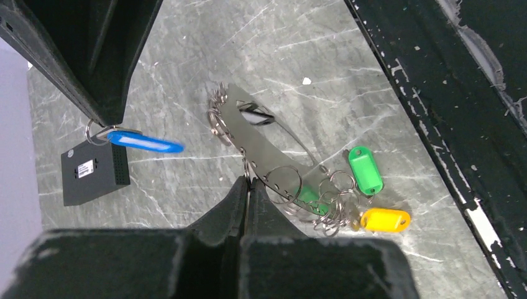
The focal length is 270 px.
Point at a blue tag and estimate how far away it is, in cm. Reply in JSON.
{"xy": [130, 139], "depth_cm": 16.1}
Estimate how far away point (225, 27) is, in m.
0.37
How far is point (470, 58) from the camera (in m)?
0.23
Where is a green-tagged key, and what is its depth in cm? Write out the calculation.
Position in the image: (365, 169)
Edge pixels: (356, 147), (374, 194)
Size in pixels = √((374 - 356)² + (194 - 147)²) = 50 px
Actual size ≈ 4.8 cm
Depth = focal length · actual size / size in pixels = 270 · 4.8 / 50 = 25.9 cm
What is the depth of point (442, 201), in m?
0.23
